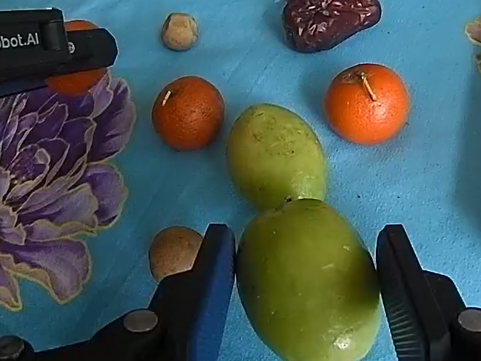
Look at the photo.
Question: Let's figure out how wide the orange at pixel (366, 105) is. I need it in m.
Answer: 0.035 m

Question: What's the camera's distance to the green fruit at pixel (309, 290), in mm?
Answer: 105 mm

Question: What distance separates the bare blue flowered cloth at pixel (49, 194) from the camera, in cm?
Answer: 20.6 cm

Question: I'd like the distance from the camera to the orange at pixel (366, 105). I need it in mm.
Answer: 178 mm

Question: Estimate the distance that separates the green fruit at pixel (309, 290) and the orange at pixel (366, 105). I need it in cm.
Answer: 9.1 cm

